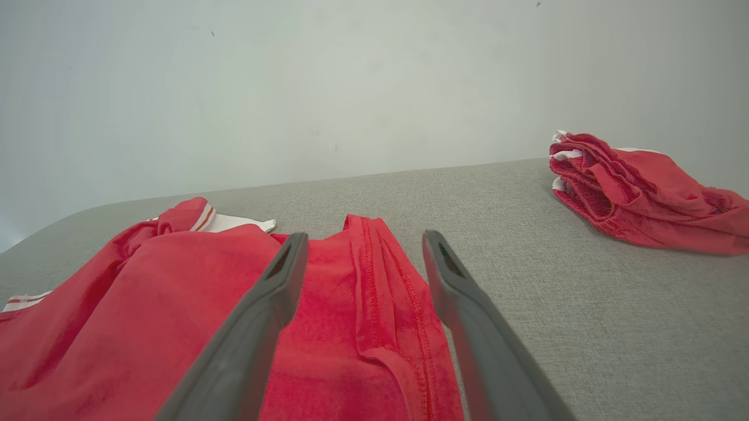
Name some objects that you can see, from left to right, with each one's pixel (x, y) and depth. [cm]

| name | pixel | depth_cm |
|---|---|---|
| red cloth garment | [366, 339] | 17.9 |
| red cloth garment | [638, 197] | 20.5 |

